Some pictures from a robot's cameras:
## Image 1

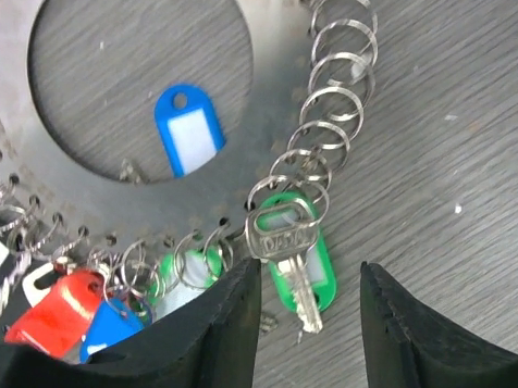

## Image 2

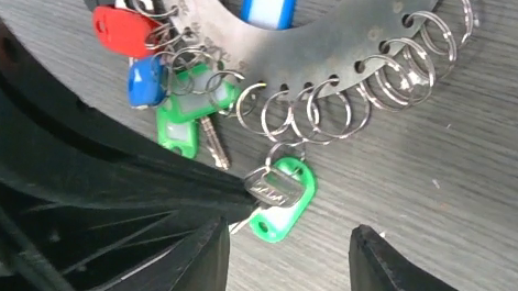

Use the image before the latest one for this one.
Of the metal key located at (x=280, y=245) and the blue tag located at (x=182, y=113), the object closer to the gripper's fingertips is the metal key.
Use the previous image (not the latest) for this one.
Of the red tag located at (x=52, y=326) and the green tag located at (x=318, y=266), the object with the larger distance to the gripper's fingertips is the red tag.
